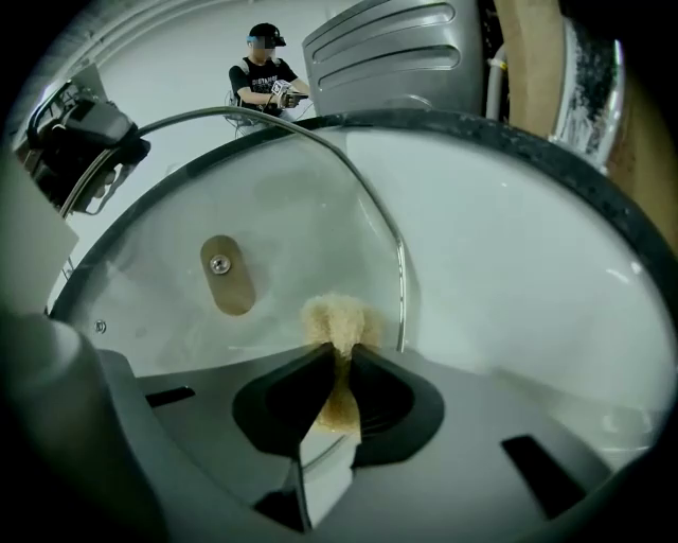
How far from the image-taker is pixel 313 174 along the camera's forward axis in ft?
0.539

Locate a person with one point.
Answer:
(266, 73)

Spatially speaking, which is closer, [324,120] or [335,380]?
[335,380]

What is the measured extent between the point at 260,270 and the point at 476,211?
0.184 meters

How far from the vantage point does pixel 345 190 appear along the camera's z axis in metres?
0.176

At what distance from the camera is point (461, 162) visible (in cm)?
7.6

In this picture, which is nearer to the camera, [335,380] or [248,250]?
[335,380]

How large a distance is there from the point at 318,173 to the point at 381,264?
0.126 metres

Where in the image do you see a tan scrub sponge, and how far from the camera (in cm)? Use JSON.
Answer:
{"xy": [336, 321], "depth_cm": 10.7}

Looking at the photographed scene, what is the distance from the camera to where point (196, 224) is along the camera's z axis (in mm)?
127

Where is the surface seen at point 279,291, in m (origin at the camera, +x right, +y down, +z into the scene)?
(-0.061, 0.022, 0.151)

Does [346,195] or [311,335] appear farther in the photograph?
[346,195]

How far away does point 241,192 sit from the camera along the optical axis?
141mm

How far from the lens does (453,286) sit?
11.8 centimetres

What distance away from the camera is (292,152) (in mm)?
150

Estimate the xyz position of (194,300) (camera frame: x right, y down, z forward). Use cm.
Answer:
(-14.3, 3.1, 12.3)

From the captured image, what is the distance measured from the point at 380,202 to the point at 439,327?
0.138m

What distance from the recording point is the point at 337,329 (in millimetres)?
106

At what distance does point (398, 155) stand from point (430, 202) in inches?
1.99

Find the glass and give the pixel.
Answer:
[191, 223]
